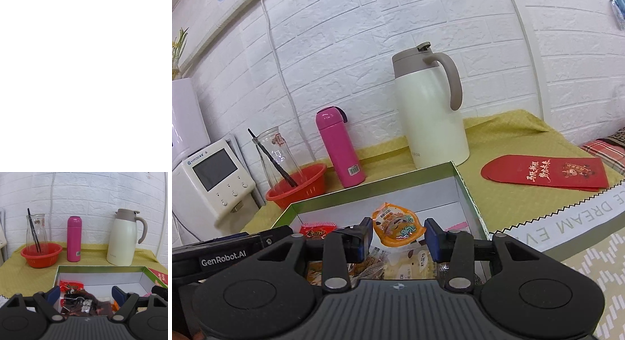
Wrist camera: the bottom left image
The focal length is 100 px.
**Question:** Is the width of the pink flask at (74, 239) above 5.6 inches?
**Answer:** Nope

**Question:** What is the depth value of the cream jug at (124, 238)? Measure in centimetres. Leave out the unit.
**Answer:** 41.0

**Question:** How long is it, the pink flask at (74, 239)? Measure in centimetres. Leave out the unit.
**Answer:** 19.8

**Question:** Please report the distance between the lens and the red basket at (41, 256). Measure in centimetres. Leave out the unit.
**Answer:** 33.6

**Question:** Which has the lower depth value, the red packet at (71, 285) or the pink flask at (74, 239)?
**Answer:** red packet

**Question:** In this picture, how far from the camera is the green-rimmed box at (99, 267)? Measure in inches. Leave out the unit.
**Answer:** 11.3

